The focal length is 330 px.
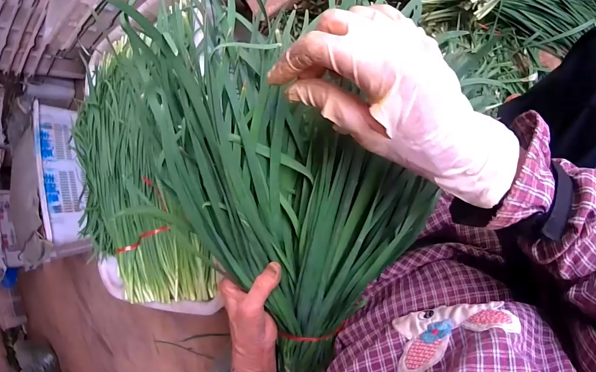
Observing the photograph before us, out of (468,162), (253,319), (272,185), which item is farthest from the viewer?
(253,319)

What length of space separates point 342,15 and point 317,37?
0.02 meters

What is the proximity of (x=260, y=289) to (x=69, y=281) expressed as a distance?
2.02 metres

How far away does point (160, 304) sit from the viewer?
0.58 meters

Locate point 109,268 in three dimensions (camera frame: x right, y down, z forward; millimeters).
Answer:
(-489, 218, 730)

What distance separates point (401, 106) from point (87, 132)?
72.3cm

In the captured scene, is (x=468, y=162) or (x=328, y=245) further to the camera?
(x=328, y=245)

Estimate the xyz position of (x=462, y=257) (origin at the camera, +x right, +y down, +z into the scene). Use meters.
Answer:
(0.205, 0.090, 0.363)

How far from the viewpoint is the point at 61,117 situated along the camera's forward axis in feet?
3.83

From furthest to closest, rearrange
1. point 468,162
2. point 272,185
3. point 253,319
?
point 253,319 → point 272,185 → point 468,162

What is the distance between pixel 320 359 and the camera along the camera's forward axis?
39.8cm

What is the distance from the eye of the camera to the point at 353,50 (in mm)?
156

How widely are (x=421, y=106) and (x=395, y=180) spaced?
135 mm

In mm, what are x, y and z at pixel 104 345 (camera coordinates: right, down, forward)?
(-1060, 888, 1408)

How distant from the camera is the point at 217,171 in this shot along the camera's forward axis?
0.26m

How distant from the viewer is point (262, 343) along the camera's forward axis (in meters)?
0.34

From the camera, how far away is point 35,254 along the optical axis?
0.96m

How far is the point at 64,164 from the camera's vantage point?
3.682 ft

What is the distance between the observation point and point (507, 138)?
175 millimetres

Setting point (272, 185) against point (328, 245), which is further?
point (328, 245)

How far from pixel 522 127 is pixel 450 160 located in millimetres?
82

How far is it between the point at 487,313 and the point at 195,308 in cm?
48.5
